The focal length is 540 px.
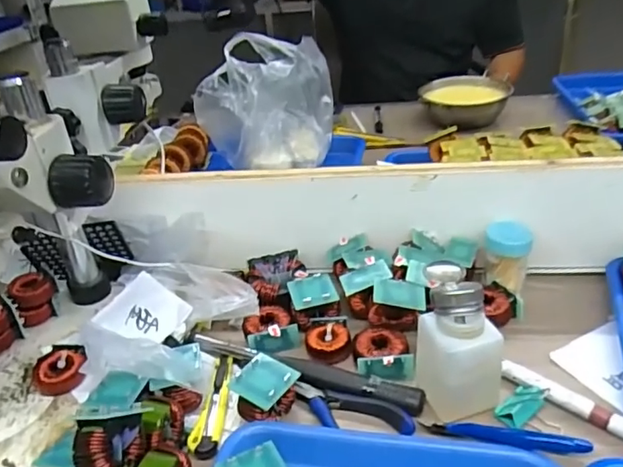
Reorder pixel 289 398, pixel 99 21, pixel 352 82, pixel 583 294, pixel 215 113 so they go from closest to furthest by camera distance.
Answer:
pixel 289 398 → pixel 583 294 → pixel 99 21 → pixel 215 113 → pixel 352 82

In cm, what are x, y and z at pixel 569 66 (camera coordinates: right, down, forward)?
(96.3, -62.5, 203.3)

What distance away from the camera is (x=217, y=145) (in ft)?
2.704

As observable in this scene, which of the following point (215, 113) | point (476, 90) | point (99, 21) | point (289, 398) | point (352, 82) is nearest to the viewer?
point (289, 398)

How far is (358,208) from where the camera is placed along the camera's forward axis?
23.60 inches

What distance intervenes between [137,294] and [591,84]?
37.65 inches

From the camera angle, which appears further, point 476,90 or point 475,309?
point 476,90

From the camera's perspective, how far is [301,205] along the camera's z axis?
60.7 cm

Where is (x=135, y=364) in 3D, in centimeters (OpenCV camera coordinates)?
(-14.6, 10.9, 44.3)

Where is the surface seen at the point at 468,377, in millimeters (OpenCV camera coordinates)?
(125, 114, 430)

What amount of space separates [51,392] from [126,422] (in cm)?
12.7

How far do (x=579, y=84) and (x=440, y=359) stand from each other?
2.877 ft

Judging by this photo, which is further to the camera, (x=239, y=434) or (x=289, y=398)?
(x=289, y=398)

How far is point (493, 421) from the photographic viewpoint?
45.1 cm

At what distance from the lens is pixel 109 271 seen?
2.004 feet

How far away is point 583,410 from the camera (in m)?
0.440

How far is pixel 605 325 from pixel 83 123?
617mm

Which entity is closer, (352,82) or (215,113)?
(215,113)

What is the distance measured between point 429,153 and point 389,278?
370 mm

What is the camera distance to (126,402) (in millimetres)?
436

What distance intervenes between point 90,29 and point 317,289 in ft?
1.631

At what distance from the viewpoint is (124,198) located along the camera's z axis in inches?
23.97

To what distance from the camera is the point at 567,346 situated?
51.4cm
